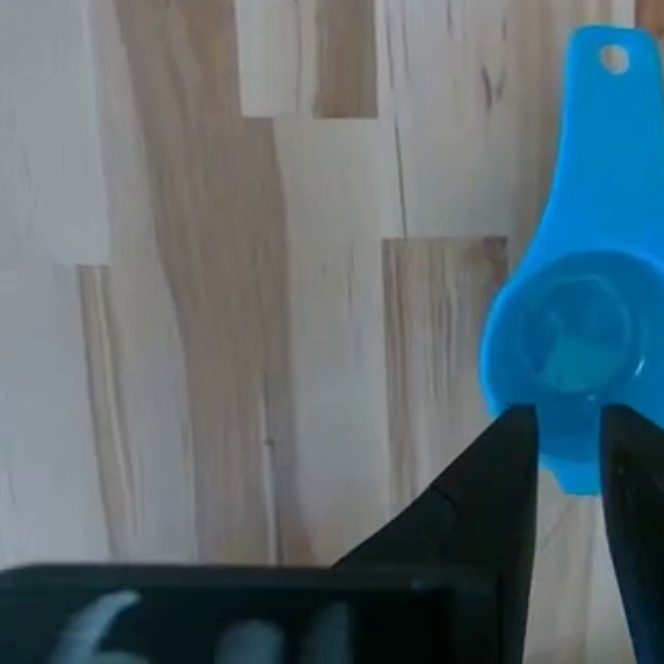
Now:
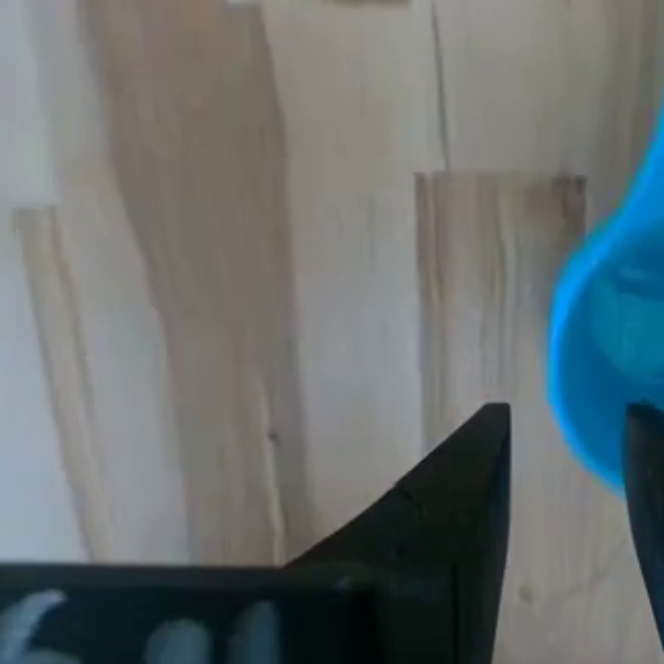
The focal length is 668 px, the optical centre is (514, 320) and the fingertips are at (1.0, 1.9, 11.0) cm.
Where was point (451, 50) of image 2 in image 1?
[408, 150]
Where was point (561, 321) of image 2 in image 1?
[489, 338]
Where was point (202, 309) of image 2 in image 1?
[218, 342]
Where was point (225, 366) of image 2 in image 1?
[233, 387]
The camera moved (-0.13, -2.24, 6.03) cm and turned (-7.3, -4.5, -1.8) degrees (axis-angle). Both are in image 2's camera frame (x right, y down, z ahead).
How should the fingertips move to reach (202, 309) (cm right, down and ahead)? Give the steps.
Same point in image 1: (218, 342)
Lens distortion: small
With the camera's turn undone = (218, 342) rotated by (7.3, 4.5, 1.8) degrees = (278, 249)
Parallax in x = 278 − 202 = 76 px
Pixels from centre = 278 − 514 = -236 px
Depth = (focal length × move right − pixels from centre × move ahead) / parallax = (668 × (-0.13) − (-236) × 6.03) / 76 = (-86.84 − (-1423.08)) / 76 = 1336.24 / 76 = 17.6 cm
Right of the camera = (x − centre x) × depth / focal length = (202 − 514) × 17.6 / 668 = -8.2 cm
Down from the camera = (y − centre y) × depth / focal length = (309 − 320) × 17.6 / 668 = -0.3 cm
From the fingertips = (right, down, depth) − fingertips = (-8.2, -0.3, 17.6) − (1.0, 1.9, 11.0) = (-9.2, -2.2, 6.6) cm
If I closed now, would that point be between the fingertips? no
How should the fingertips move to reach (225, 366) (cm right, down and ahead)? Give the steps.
Same point in image 1: (233, 387)
Lens distortion: small
With the camera's turn undone = (233, 387) rotated by (7.3, 4.5, 1.8) degrees = (293, 293)
Parallax in y = 293 − 366 = -73 px
Pixels from centre = 293 − 320 = -27 px
Depth = (focal length × move down − pixels from centre × move ahead) / parallax = (668 × (-2.24) − (-27) × 6.03) / (-73) = (-1496.32 − (-162.81)) / (-73) = -1333.51 / (-73) = 18.3 cm
Right of the camera = (x − centre x) × depth / focal length = (225 − 514) × 18.3 / 668 = -7.9 cm
Down from the camera = (y − centre y) × depth / focal length = (366 − 320) × 18.3 / 668 = 1.3 cm
From the fingertips = (right, down, depth) − fingertips = (-7.9, 1.3, 18.3) − (1.0, 1.9, 11.0) = (-8.9, -0.6, 7.3) cm
If I closed now, would that point be between the fingertips? no
